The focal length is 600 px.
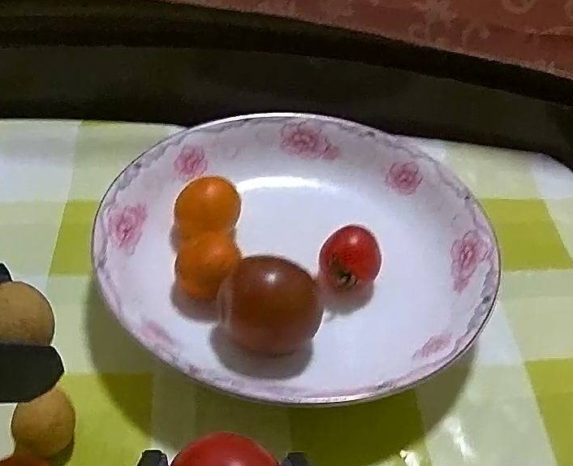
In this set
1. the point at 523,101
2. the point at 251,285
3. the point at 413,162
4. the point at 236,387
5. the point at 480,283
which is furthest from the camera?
the point at 523,101

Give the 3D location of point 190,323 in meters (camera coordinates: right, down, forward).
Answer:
(-0.040, 0.038, 0.249)

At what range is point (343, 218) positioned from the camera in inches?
12.12

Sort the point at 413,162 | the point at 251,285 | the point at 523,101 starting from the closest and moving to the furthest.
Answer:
the point at 251,285 < the point at 413,162 < the point at 523,101

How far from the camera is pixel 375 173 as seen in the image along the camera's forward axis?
0.32 m

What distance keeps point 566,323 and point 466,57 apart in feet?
0.56

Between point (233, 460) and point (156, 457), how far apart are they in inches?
0.72

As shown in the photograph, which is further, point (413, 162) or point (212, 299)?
point (413, 162)

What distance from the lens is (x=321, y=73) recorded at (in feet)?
1.15

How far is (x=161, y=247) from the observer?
279 millimetres

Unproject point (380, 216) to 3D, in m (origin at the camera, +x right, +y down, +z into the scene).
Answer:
(0.048, -0.009, 0.309)

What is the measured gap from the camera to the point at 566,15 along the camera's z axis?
32.4 cm

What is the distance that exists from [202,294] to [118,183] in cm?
7.1

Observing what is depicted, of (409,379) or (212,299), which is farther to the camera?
(212,299)

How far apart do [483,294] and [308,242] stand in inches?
3.58

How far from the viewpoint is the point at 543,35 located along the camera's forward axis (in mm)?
335

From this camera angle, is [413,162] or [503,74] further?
[503,74]

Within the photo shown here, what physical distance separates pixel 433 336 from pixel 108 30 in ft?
0.88

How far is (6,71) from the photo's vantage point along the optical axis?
354 mm

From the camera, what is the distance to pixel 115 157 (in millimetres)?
337

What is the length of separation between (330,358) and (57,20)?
27.6cm

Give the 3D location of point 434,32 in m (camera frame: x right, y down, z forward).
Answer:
(0.090, -0.122, 0.343)

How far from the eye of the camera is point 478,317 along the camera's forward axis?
231 mm
